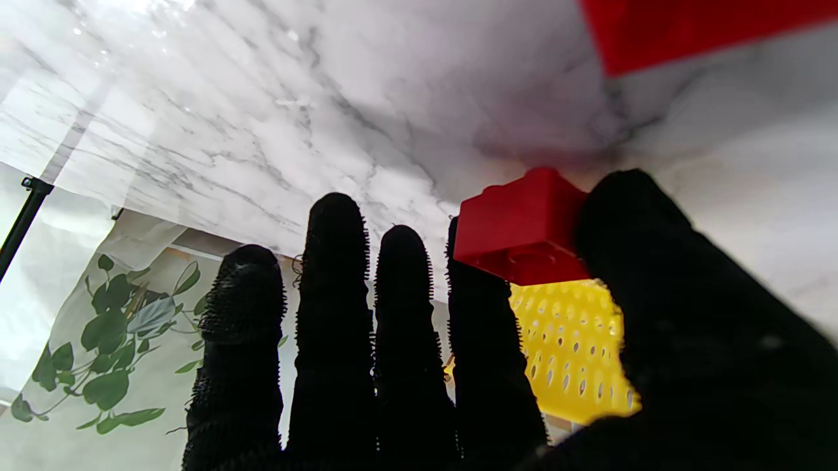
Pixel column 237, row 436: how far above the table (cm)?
9.1 cm
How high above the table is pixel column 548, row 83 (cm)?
0.0 cm
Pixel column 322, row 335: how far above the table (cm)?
6.4 cm
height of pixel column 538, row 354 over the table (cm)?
4.8 cm
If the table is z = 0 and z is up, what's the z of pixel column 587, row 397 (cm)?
6.0 cm
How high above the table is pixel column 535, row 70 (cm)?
0.0 cm
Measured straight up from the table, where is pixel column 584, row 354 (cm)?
4.2 cm
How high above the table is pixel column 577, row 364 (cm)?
4.8 cm
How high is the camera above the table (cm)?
5.9 cm
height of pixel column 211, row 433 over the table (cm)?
9.2 cm
